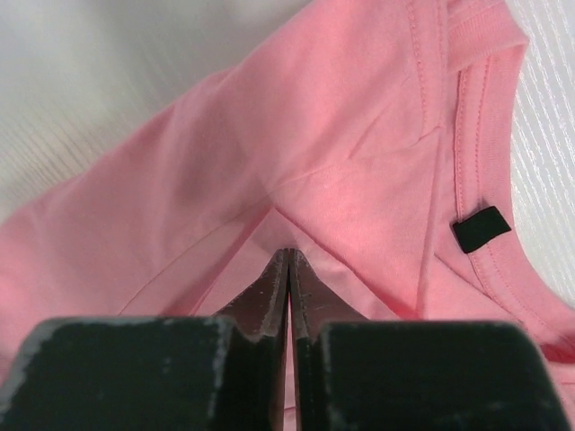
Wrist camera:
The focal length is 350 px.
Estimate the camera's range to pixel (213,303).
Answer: The depth is 0.168 metres.
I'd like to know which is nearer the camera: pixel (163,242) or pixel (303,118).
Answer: I'd say pixel (303,118).
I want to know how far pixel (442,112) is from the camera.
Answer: 0.132 metres.
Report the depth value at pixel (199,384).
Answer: 0.030 metres or so.
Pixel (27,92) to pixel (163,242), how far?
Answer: approx 0.084 metres
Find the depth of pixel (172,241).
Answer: It's roughly 0.156 metres from the lens.
